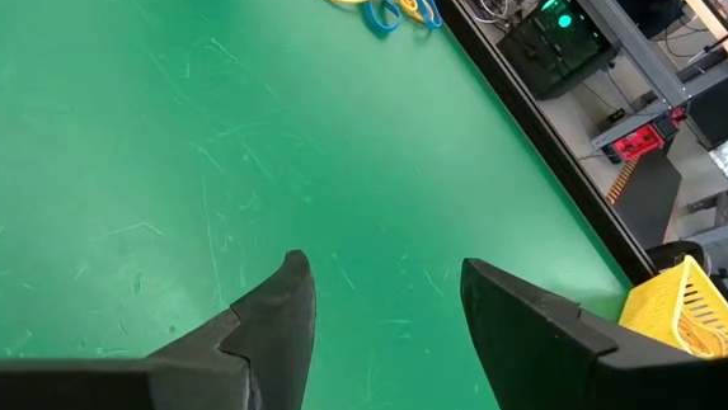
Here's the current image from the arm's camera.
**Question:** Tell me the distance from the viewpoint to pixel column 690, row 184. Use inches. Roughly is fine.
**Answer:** 124

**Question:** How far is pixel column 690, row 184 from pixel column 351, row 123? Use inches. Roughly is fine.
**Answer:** 149

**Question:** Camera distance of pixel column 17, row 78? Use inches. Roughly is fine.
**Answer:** 7

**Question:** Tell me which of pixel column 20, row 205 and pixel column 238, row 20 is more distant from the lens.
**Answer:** pixel column 238, row 20

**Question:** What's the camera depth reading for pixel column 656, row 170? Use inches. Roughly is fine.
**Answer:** 118

